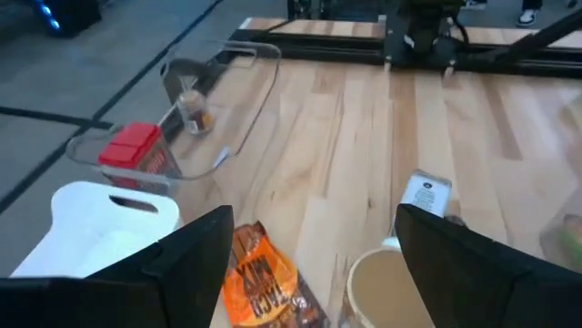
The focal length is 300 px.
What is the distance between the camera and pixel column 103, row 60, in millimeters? About 2573 millimeters.
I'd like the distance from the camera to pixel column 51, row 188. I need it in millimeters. About 1605 millimeters from the camera.
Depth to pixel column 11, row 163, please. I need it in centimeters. That's 176.1 centimeters.
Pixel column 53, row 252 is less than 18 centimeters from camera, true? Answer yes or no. no
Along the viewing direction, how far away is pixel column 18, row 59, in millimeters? Close to 2667 millimeters.
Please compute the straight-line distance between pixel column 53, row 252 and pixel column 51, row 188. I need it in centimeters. I'd say 171.2 centimeters.
